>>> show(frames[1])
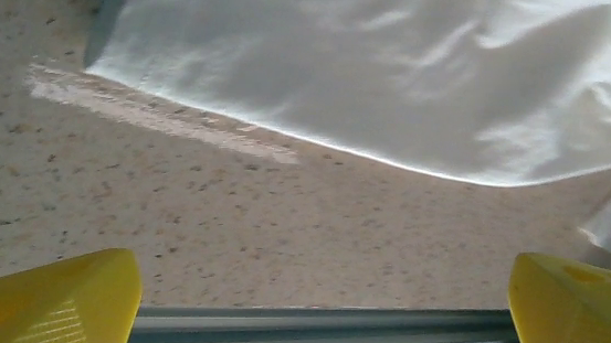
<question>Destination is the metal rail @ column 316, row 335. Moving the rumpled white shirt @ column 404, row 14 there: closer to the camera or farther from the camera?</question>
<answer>farther</answer>
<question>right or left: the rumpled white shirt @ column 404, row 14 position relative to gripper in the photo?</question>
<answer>right</answer>
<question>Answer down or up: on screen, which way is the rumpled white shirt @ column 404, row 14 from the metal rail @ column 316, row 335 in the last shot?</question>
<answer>up</answer>
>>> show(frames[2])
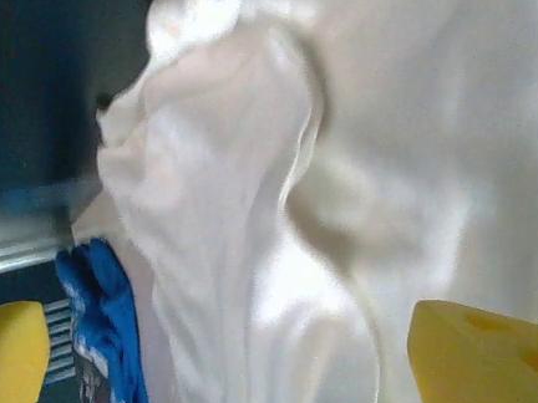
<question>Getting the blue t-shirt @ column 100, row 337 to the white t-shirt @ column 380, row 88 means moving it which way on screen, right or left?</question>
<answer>right</answer>
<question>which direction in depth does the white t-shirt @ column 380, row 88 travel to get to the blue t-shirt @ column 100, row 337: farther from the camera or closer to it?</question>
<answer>farther</answer>
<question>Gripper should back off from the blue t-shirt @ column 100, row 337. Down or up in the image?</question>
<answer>up</answer>
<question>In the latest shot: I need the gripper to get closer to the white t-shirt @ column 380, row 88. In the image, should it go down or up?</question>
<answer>up</answer>
